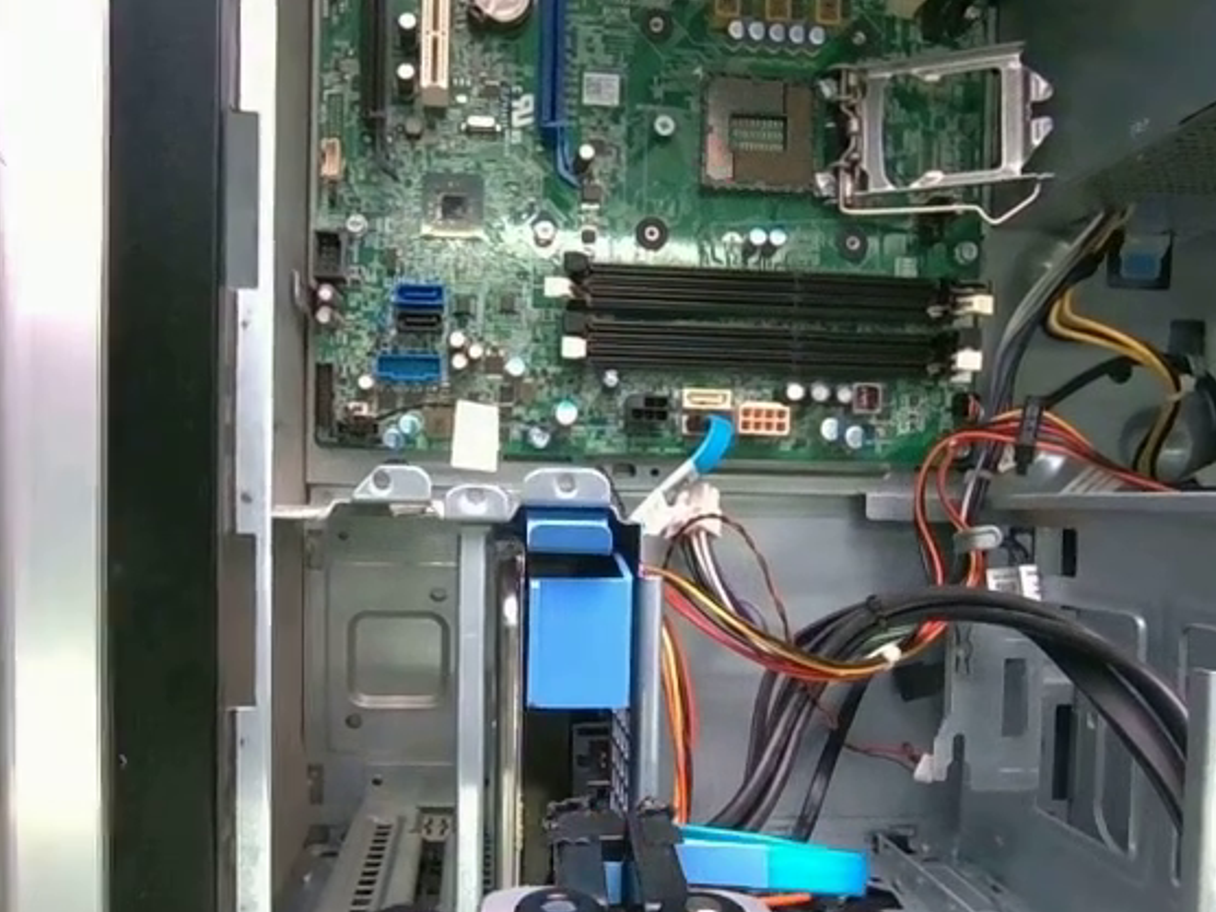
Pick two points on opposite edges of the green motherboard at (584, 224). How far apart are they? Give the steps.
Real span ≈ 24.5 cm
Edge pixels: (313, 220), (980, 231)
Span in pixels = √((980 − 313)² + (231 − 220)²) = 667 px
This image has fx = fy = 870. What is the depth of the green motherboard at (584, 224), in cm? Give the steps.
Distance from the camera = focal length × real span / span in pixels = 870 × 24.5 / 667 = 32.0 cm
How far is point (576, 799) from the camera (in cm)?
18.0
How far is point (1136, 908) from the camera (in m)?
0.243
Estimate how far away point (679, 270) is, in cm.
31.0
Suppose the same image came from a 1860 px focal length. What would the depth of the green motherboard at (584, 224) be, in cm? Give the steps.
Distance from the camera = focal length × real span / span in pixels = 1860 × 24.5 / 667 = 68.3 cm
